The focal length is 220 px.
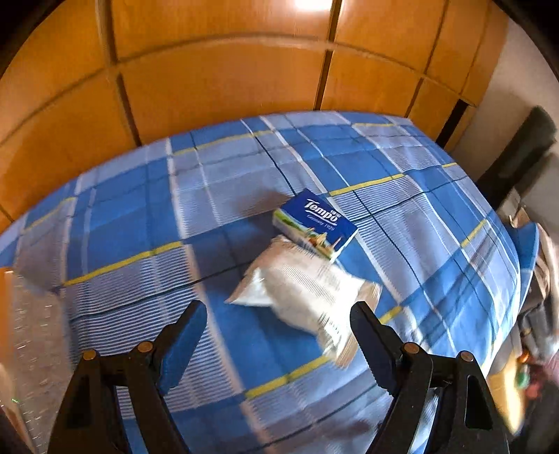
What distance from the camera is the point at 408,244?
0.757 ft

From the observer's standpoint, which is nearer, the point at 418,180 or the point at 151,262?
the point at 151,262

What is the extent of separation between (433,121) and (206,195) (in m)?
0.93

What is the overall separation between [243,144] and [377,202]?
0.21 meters

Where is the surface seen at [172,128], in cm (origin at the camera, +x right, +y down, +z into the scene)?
(-18.8, -20.6, 30.9)

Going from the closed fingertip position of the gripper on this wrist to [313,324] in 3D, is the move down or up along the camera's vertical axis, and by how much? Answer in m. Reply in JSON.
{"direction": "down", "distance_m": 0.024}

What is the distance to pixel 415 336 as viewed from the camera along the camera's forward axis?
16.9 cm

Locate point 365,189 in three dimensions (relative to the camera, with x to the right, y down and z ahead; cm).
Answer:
(12.0, -7.5, 27.2)

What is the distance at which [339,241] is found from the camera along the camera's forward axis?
19.5 centimetres

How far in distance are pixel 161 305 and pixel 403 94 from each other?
746 millimetres

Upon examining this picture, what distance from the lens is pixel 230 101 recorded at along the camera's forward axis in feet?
1.05

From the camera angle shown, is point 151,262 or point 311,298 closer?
point 311,298

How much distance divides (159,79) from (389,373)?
1.355ft

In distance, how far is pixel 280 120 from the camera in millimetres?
344

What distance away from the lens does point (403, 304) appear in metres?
0.19

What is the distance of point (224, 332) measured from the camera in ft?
0.54

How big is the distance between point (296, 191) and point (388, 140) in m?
0.28

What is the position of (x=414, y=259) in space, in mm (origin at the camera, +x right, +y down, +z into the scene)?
(164, 18, 220)

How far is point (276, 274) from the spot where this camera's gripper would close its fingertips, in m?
0.03

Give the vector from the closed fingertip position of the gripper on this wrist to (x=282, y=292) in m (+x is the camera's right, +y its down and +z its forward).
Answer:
(0.003, 0.001, 0.026)

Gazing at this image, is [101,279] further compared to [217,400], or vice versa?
[101,279]

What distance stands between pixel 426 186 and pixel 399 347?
0.34m

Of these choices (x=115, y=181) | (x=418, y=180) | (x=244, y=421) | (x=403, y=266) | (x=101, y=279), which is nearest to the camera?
(x=244, y=421)

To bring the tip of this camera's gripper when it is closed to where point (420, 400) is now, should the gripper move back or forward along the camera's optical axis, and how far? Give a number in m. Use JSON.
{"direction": "back", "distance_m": 0.090}

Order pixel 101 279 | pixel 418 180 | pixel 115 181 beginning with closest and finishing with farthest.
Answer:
pixel 101 279 < pixel 115 181 < pixel 418 180

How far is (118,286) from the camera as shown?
169mm

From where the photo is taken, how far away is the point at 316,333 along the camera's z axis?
149mm
